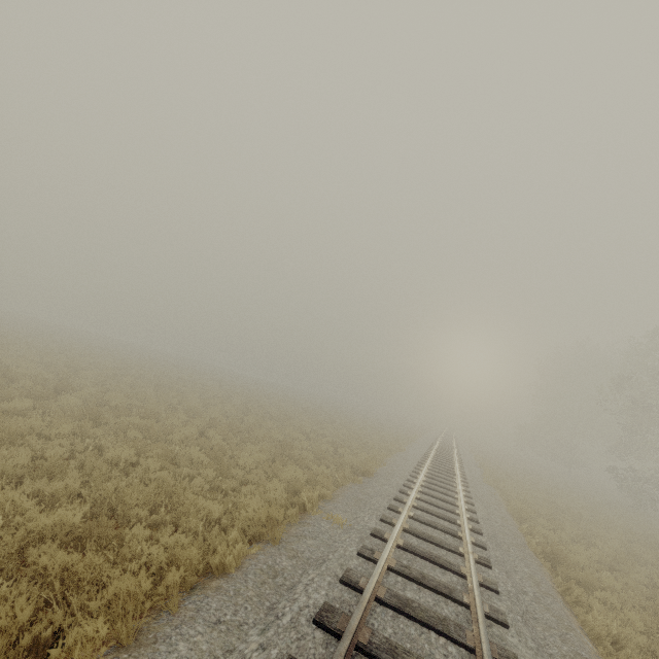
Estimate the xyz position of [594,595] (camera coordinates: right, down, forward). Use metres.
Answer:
(6.31, 6.34, 7.84)

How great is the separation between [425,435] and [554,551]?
1318 inches

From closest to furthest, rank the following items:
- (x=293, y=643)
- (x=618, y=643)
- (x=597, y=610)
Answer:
(x=293, y=643)
(x=618, y=643)
(x=597, y=610)

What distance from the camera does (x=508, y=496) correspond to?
1747 cm

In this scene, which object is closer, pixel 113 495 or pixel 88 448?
pixel 113 495

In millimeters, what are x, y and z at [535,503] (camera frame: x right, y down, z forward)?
(11112, 9338, 17734)

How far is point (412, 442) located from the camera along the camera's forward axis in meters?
30.1

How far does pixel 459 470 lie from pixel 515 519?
637cm

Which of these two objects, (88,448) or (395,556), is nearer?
(395,556)

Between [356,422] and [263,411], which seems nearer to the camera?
[263,411]

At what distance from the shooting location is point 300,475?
33.6 ft

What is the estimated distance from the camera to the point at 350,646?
12.3 ft

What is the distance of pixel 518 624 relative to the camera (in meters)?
5.32

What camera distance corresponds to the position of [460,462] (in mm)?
22828

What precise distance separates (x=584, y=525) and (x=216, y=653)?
1752 cm

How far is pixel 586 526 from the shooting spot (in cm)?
1534

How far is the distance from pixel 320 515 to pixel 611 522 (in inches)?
720

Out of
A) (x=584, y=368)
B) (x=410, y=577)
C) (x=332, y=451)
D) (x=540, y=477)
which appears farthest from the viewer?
(x=584, y=368)

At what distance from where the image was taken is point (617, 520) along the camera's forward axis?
61.3 feet
